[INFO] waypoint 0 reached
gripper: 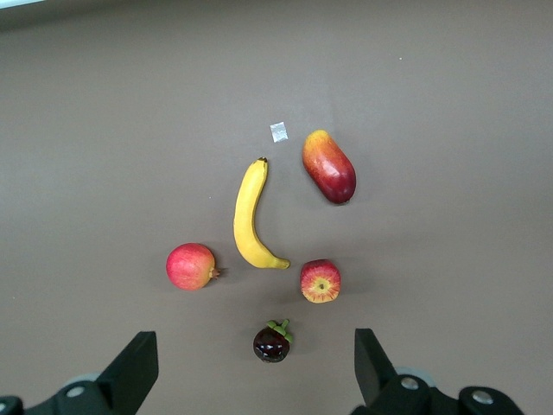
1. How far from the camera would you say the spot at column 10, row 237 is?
61.4 centimeters
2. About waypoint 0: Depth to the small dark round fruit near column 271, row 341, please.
54.1 centimeters
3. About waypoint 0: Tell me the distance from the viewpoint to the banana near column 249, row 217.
54.8 centimeters
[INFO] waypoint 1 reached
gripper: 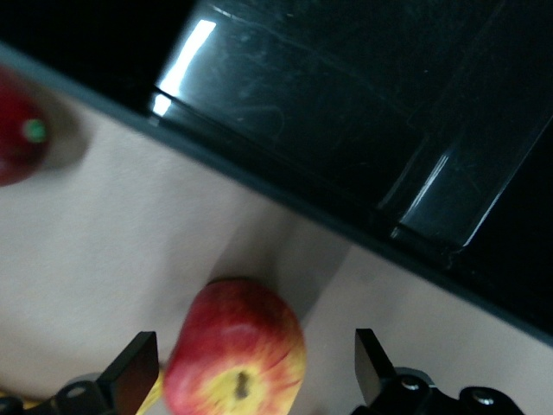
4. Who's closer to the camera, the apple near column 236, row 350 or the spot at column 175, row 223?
The apple near column 236, row 350
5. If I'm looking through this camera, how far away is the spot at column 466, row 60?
18.3 centimeters
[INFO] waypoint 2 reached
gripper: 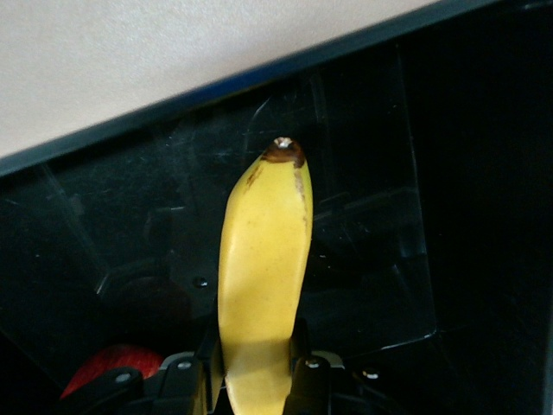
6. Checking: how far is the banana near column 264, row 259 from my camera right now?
12.5 centimeters
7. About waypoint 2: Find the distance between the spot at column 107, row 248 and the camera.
20.7 centimeters
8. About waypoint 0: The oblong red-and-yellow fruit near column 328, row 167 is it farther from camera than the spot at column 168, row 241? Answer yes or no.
No
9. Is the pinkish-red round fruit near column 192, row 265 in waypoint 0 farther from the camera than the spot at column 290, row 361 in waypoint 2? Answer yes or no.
Yes
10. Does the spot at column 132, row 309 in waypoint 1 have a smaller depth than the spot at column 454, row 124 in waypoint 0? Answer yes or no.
Yes
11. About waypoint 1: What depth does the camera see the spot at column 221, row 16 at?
16.3 centimeters
